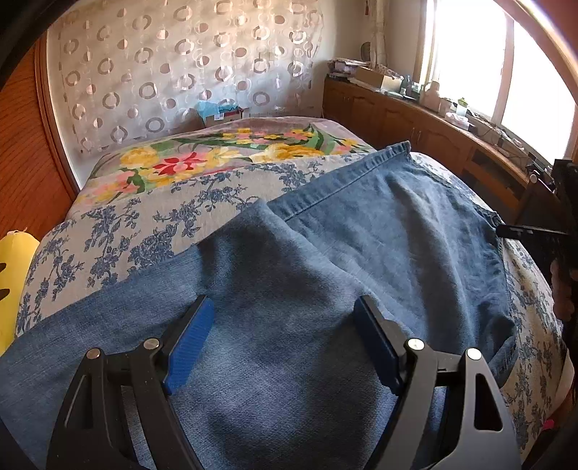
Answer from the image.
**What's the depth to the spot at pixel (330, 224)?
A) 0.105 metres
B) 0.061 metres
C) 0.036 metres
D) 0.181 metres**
D

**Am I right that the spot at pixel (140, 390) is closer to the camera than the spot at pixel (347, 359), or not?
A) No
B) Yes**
B

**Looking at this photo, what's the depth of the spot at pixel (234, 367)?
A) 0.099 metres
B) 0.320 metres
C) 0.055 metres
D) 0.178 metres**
A

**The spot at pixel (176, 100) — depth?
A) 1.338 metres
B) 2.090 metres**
A

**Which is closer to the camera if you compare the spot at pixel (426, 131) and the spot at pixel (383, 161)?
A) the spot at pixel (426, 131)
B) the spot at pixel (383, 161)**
B

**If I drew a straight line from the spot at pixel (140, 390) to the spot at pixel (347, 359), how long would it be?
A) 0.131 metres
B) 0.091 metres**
B

